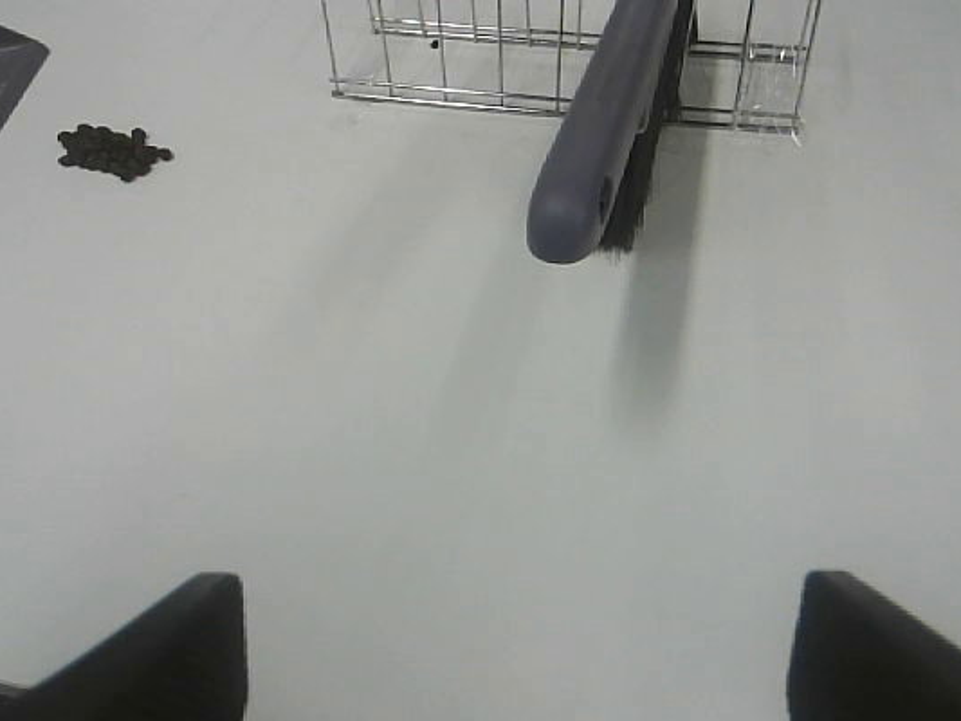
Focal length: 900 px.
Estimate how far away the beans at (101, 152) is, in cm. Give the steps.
True span ≈ 6.7 cm
Edge pixels: (64, 150), (172, 158)
Span in the image = √((172 - 64)² + (158 - 150)²) = 108 px
Depth = focal length × true span / span in the image = 900 × 6.7 / 108 = 55.8 cm
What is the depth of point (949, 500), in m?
0.39
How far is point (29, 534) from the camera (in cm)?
38.8
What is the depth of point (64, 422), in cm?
42.4
